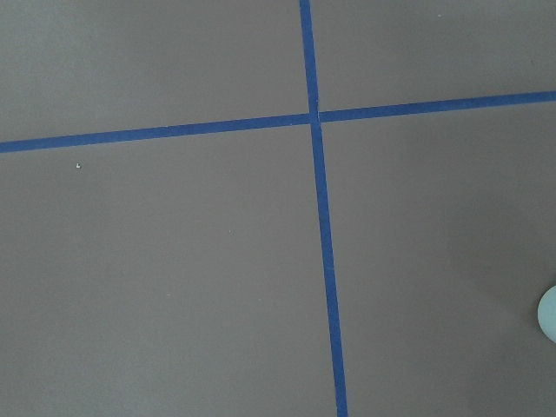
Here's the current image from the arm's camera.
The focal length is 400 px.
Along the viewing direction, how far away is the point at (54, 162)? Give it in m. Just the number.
0.375

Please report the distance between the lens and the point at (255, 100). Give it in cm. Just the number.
37.3

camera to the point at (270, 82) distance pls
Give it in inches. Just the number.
14.7

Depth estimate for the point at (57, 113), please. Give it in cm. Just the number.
37.6

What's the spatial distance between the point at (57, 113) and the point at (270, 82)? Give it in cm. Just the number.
20.1

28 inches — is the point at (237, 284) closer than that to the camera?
yes

